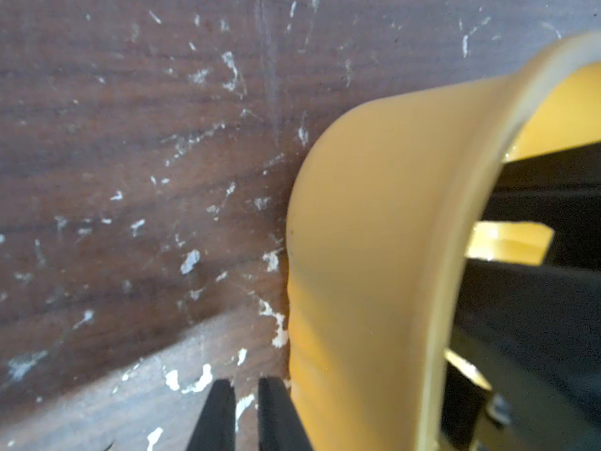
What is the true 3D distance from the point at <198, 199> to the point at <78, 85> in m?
0.043
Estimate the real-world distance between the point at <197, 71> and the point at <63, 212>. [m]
0.051
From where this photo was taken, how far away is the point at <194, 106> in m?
0.091
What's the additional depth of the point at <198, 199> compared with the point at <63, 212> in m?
0.022
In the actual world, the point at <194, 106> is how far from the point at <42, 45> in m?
0.039
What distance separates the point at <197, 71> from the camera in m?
0.089
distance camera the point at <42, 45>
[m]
0.065
